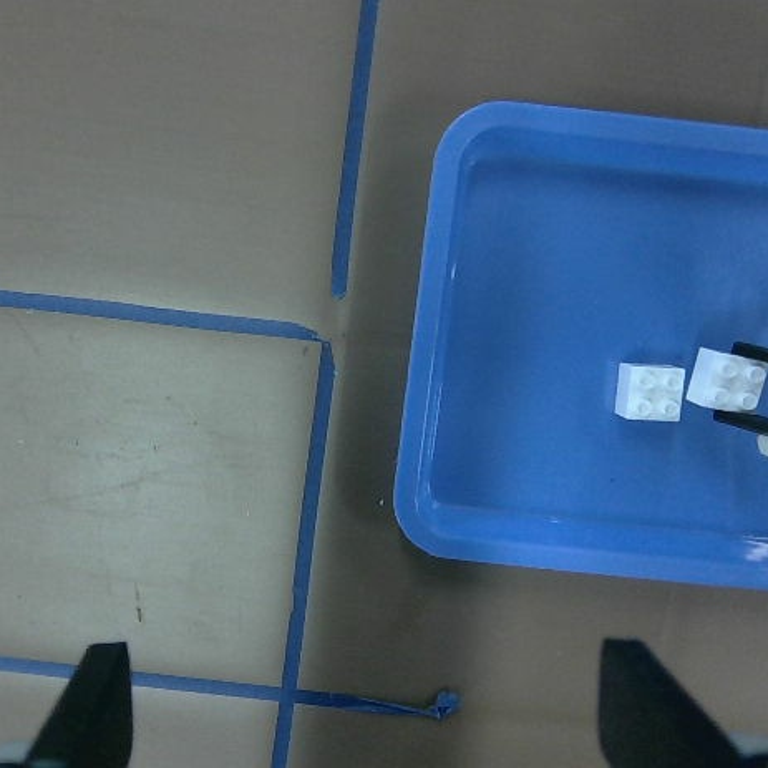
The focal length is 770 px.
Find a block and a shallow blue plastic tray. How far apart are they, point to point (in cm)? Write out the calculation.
Block: pixel (649, 387), depth: about 45.6 cm
Shallow blue plastic tray: pixel (597, 241), depth: about 46.7 cm
Offset across the image: about 9.2 cm
Depth offset = 46.7 - 45.6 = 1.1 cm
Distance = sqrt(offset across the image^2 + depth offset^2) = sqrt(9.2^2 + 1.1^2) = 9.3 cm
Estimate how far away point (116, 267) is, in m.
0.474
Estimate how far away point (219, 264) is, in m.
0.473
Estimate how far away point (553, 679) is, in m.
0.504
